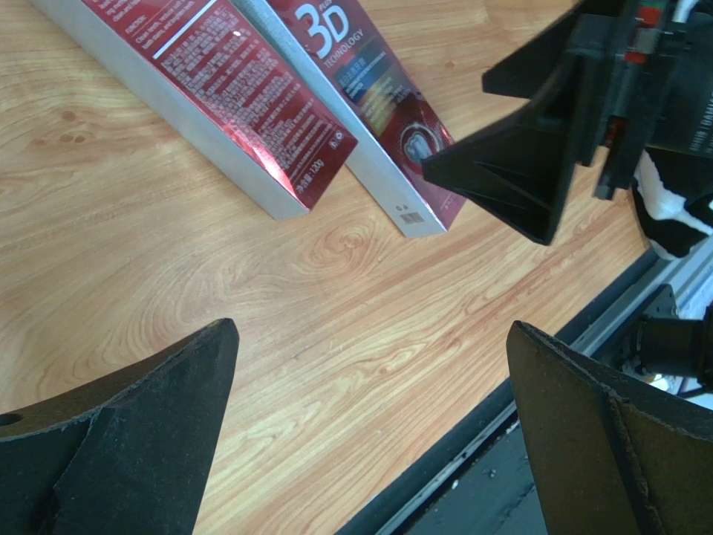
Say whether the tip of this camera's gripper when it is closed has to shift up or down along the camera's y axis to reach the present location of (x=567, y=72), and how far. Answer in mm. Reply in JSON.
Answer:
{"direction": "up", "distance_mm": 89}

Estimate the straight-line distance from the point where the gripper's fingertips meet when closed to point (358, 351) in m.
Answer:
0.178

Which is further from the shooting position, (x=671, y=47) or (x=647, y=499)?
(x=671, y=47)

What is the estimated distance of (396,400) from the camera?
0.340 metres

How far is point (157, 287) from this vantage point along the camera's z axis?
9.98 inches

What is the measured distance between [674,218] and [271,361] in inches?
19.50

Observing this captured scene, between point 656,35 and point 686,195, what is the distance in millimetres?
432

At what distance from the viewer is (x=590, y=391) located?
92 mm

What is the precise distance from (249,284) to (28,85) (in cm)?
14.1

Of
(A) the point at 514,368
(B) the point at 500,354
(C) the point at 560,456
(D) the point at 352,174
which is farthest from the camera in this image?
(B) the point at 500,354

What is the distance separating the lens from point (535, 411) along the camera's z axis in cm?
12.1

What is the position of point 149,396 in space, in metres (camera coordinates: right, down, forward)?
(-0.039, 0.024, 0.091)

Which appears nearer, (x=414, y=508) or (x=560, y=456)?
(x=560, y=456)

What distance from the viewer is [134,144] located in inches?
9.84

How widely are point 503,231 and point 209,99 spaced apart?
0.273 meters

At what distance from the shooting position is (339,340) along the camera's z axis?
1.033 ft

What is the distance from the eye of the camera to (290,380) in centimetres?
29.4

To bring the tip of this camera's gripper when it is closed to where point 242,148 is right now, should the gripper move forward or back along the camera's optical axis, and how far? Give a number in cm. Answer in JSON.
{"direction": "forward", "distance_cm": 9.1}

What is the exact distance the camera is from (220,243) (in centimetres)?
27.4

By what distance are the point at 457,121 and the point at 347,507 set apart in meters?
0.297

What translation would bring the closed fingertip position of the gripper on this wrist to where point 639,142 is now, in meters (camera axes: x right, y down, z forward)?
(0.114, -0.073, 0.048)

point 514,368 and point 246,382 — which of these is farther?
point 246,382

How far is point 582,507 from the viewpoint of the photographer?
0.311 ft

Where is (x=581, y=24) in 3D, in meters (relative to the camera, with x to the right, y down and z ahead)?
(0.079, -0.085, 0.164)

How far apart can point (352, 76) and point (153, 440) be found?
9.54 inches

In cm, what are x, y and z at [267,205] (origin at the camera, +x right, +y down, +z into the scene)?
(-5.1, -3.6, 28.0)

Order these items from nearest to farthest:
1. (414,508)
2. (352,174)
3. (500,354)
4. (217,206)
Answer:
(217,206) → (352,174) → (414,508) → (500,354)
